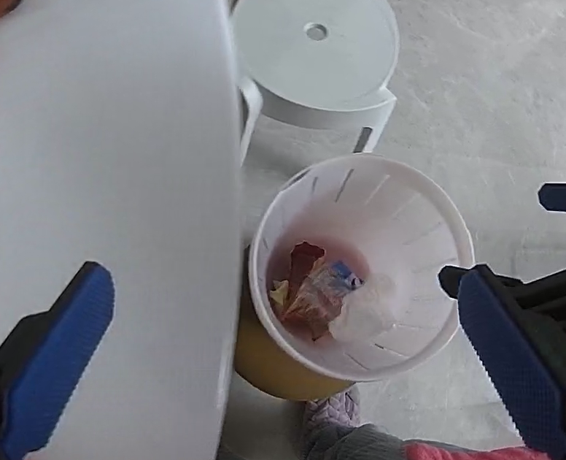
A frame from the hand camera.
In this photo, of the spot at column 230, row 106 and the spot at column 369, row 164, the more distant one is the spot at column 369, row 164.
Of the spot at column 90, row 163 and the spot at column 489, row 146, the camera is farther from the spot at column 489, row 146.
In the depth comparison of the spot at column 370, row 51 and the spot at column 534, row 222, the closer one is the spot at column 370, row 51.
The picture puts the spot at column 491, row 75 at a depth of 119.2 cm.
